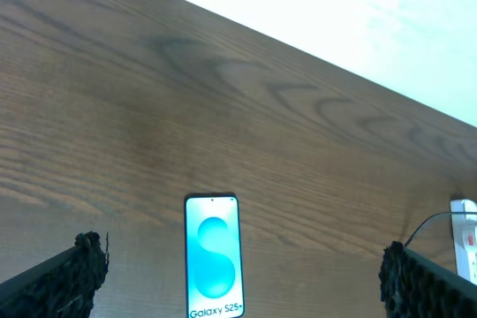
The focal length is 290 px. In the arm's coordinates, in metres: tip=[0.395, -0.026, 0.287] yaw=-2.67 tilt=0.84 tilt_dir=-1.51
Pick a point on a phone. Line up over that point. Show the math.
Phone: pixel (212, 235)
Spot straight below the gripper: (145, 250)
Offset right in the picture ~ 0.083 m
Offset up in the picture ~ 0.019 m
Picture right, in the arm's axes = (cos(yaw), sin(yaw)) = (cos(-2.67), sin(-2.67)) = (-0.891, -0.454)
Picture up, in the arm's axes = (-sin(yaw), cos(yaw)) = (0.454, -0.891)
Move = offset right * picture right + offset up * picture up = 0.083 * (-0.891, -0.454) + 0.019 * (0.454, -0.891) = (-0.065, -0.055) m
Goal = tip + move = (0.395, -0.026) + (-0.065, -0.055) = (0.330, -0.081) m
Distance to move = sqrt((-0.065)**2 + (-0.055)**2) = 0.085 m
Already lined up (within 0.02 m)? 0.085 >= 0.02, so no
